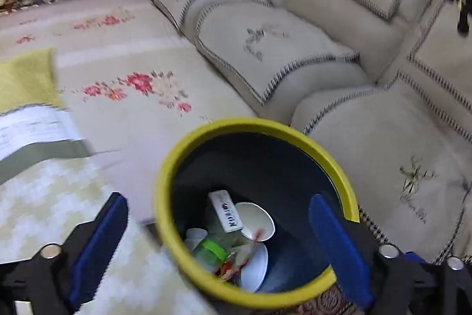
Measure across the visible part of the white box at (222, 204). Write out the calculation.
Physical size ≈ 6.9 cm
Edge pixels: (217, 190), (234, 231)
Size in the image = sqrt((234 - 217)^2 + (231 - 190)^2) = 44 px
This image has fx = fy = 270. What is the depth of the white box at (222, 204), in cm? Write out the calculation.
Distance = focal length * physical size / size in the image = 270 * 6.9 / 44 = 42.3 cm
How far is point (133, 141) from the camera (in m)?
0.910
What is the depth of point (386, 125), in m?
0.739
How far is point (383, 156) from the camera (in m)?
0.663
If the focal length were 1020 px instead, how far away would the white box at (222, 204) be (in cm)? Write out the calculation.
Distance = focal length * physical size / size in the image = 1020 * 6.9 / 44 = 160.0 cm
